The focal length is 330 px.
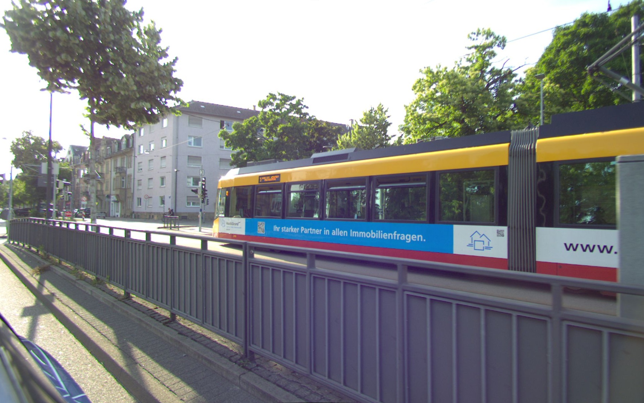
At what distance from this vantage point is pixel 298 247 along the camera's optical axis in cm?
1105

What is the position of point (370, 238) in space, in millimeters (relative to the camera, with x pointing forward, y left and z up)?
(9158, -1471, -1006)

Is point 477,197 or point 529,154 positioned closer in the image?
point 529,154

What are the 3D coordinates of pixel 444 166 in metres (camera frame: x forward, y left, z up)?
(7.90, -3.02, 0.78)

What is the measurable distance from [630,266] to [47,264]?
1152 centimetres

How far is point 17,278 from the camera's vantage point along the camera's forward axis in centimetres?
707

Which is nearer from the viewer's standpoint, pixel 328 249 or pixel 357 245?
pixel 357 245

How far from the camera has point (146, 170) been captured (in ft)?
176

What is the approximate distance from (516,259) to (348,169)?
4808 mm

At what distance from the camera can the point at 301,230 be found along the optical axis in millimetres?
10971

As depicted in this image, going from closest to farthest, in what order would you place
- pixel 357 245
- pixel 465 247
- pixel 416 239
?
pixel 465 247, pixel 416 239, pixel 357 245

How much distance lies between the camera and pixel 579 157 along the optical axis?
6261 millimetres

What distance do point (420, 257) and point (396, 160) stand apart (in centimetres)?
249

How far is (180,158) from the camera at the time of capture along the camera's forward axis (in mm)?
48328

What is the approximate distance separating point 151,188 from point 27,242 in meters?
45.3

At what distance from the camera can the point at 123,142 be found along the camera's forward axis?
6067cm

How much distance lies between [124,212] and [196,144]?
22.0 metres

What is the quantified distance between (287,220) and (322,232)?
64.3 inches

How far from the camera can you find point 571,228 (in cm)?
623

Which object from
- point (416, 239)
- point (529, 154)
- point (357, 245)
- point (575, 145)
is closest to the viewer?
point (575, 145)

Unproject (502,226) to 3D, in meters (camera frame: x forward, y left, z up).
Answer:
(6.99, -3.87, -0.53)

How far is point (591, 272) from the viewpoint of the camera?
599 centimetres

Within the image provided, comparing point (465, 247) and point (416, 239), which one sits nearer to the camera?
point (465, 247)
